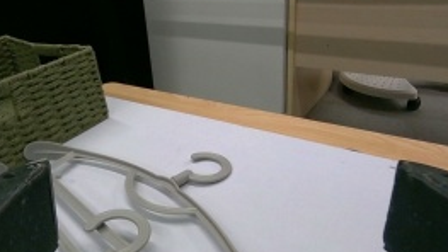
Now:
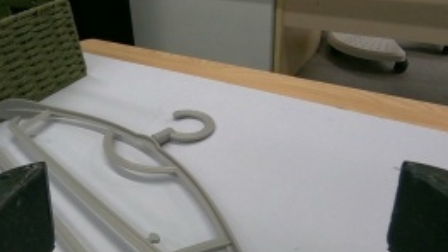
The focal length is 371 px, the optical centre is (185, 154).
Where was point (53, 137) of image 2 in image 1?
[77, 177]
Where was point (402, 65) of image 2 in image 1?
[415, 103]
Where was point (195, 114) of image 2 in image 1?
[212, 157]
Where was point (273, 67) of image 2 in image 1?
[286, 108]
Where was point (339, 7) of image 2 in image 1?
[350, 49]
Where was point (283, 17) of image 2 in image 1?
[295, 58]
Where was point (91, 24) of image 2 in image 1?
[111, 68]
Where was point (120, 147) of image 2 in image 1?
[140, 188]
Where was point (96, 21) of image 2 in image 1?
[116, 64]
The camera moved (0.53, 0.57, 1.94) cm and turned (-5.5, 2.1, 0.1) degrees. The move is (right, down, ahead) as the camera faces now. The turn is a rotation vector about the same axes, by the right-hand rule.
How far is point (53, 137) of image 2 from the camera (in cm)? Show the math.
Same point in image 1: (77, 177)
Lens distortion: small
Corrected for the turn = (77, 177) rotated by (5.5, -2.1, -0.1) degrees = (62, 142)
Parallax in x = 62 − 53 = 9 px, too small to triangulate
Depth ≈ 44.7 cm
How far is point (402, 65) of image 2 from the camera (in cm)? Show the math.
Same point in image 1: (415, 103)
Lens distortion: small
Corrected for the turn = (415, 103) rotated by (5.5, -2.1, -0.1) degrees = (400, 67)
Parallax in x = 400 − 402 = -2 px, too small to triangulate
Depth ≈ 167.4 cm
